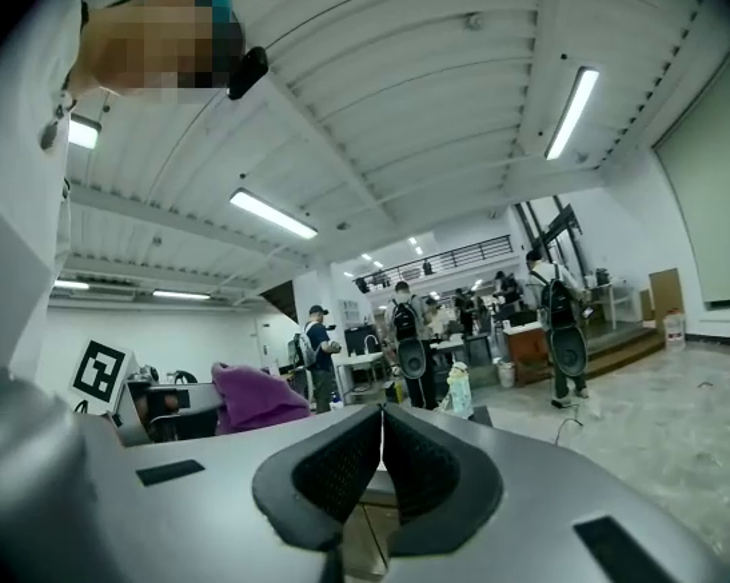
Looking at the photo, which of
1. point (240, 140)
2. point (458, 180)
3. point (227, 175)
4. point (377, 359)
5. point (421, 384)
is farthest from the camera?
point (377, 359)

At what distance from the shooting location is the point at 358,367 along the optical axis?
309.1 centimetres

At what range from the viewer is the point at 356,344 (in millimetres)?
3466

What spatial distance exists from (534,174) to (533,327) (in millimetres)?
2231

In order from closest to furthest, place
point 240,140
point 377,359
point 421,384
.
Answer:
point 240,140 → point 421,384 → point 377,359

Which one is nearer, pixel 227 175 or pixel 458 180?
pixel 227 175

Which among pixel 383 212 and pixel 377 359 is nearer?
pixel 383 212

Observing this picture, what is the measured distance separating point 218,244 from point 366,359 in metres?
2.907

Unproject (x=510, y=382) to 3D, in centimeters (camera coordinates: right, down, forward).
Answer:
(193.8, 120.5, 214.4)

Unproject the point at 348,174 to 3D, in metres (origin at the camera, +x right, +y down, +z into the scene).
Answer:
(-0.170, -1.158, 1.857)

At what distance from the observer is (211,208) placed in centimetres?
200.2

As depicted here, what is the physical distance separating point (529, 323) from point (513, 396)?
1091 millimetres

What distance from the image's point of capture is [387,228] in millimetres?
3251

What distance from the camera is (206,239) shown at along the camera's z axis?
2511 millimetres

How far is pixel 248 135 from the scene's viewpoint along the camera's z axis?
4.376 feet

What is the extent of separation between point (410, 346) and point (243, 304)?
185.48 inches

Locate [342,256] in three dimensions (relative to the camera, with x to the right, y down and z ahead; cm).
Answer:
(-41.1, -62.7, 362.6)

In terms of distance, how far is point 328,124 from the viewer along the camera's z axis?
1442 mm

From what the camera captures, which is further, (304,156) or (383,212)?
(383,212)

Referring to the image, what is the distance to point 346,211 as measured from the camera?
2.769m

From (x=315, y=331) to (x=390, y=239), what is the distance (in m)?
2.027

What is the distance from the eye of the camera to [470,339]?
9.281 ft

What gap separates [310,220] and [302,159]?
1.099 metres
